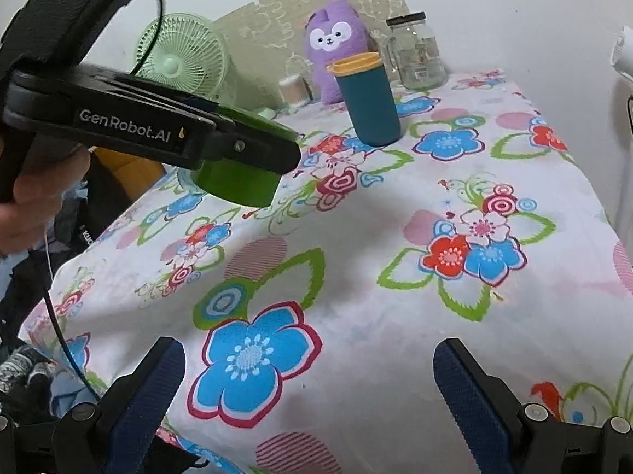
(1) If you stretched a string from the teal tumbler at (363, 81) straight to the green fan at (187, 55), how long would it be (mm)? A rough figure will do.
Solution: about 423 millimetres
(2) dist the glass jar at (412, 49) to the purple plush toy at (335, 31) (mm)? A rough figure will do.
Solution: about 171 millimetres
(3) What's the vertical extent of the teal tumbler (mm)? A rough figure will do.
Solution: about 101 millimetres
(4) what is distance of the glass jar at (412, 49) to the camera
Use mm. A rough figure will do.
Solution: about 490 millimetres
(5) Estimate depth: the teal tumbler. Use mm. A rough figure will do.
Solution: about 337 millimetres
